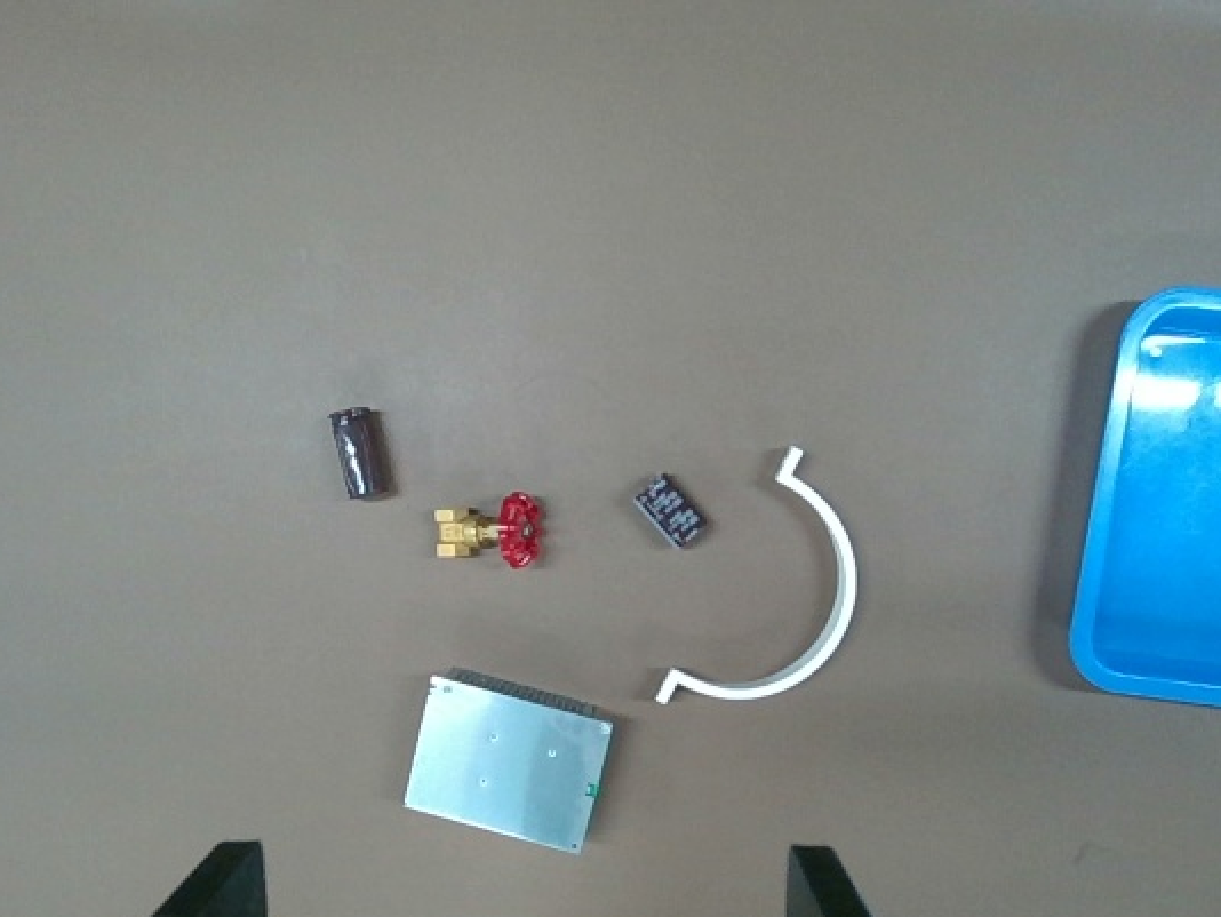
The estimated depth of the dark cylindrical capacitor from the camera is 0.616m.
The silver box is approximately 0.129m in width.
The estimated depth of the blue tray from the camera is 0.598m.
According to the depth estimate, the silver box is 0.616m from the camera.
